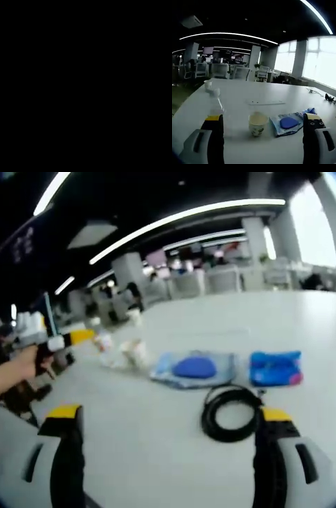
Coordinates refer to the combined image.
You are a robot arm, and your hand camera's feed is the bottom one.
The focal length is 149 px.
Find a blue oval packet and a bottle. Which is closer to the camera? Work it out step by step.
Blue oval packet: at (194, 368), depth ≈ 35.3 cm
Bottle: at (104, 347), depth ≈ 46.1 cm
Comparison: 35.3 < 46.1
Closer to the camera: blue oval packet
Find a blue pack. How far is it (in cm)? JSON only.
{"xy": [275, 368], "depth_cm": 25.3}
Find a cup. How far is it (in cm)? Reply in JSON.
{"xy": [136, 353], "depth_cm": 39.7}
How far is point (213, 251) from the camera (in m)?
4.703
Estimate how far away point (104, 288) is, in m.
5.612
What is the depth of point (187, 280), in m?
2.350
